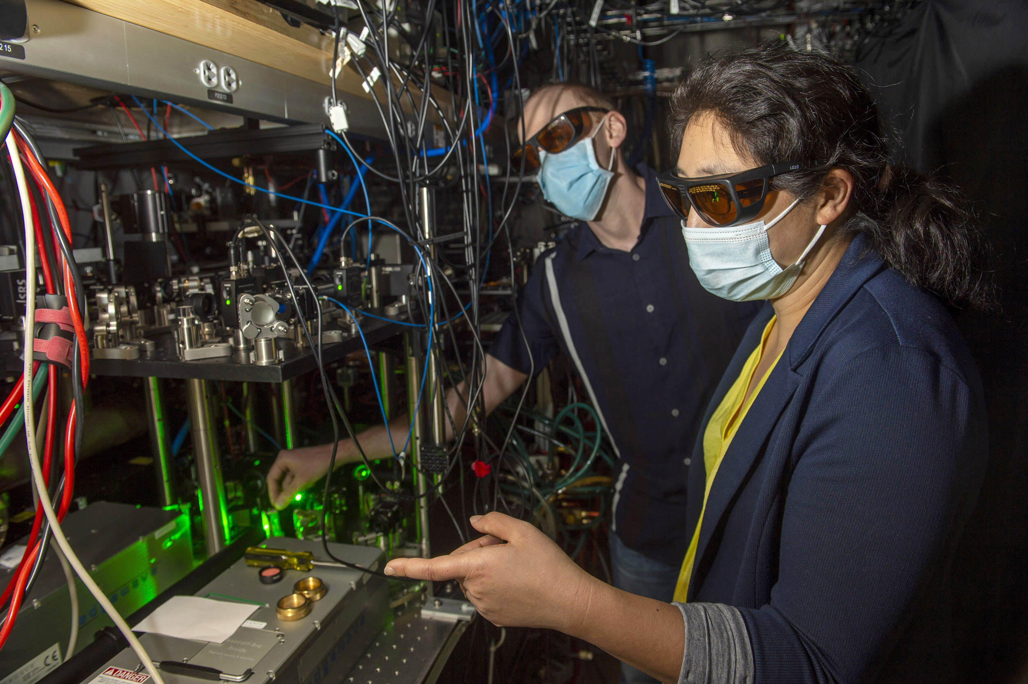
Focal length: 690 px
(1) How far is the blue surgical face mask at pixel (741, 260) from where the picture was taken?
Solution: 25.5 inches
